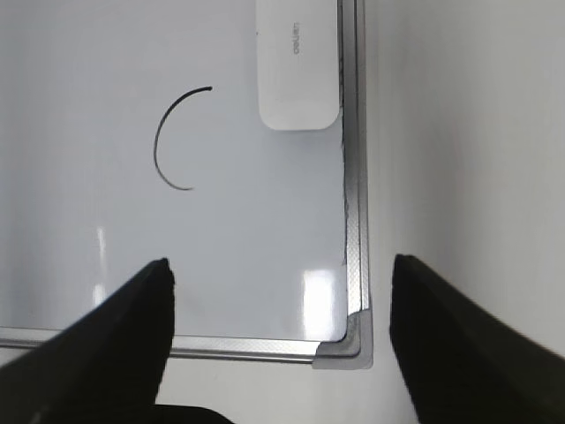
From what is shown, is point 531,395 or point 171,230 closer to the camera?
point 531,395

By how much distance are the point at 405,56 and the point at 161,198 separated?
236mm

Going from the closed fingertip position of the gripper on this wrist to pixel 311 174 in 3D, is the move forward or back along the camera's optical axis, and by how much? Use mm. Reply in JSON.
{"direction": "forward", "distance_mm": 236}

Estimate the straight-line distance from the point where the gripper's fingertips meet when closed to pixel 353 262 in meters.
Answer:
0.236

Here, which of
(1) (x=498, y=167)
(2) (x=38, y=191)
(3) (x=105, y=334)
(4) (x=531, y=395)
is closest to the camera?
(4) (x=531, y=395)

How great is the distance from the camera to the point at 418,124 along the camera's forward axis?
1.147 ft

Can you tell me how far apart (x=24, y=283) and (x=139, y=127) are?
7.00 inches

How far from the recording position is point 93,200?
38.7cm

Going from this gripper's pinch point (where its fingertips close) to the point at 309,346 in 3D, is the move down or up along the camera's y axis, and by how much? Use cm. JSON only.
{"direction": "down", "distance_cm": 9.6}

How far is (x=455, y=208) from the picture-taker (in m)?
0.345

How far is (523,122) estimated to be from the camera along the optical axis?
338mm

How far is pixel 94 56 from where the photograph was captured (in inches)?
15.20

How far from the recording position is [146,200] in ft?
1.243

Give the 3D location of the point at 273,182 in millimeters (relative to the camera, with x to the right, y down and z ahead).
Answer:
(-9, -11, 362)

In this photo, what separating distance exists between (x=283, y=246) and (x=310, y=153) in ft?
0.265

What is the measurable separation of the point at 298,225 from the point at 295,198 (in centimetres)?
2.3

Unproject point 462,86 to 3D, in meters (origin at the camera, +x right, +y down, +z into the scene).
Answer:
(0.140, -0.087, 0.345)

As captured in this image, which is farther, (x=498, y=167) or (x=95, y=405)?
(x=498, y=167)

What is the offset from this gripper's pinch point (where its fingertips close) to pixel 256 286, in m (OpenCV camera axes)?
(-0.022, 0.051, 0.242)

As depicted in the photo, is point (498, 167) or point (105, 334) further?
point (498, 167)

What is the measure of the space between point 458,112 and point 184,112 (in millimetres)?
225

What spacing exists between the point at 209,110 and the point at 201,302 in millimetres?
164

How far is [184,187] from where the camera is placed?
374 mm

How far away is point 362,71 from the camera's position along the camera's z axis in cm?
35.5

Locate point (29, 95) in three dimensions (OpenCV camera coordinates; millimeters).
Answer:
(-231, -91, 396)

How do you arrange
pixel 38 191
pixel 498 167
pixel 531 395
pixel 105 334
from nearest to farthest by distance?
pixel 531 395, pixel 105 334, pixel 498 167, pixel 38 191

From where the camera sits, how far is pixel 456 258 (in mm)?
344
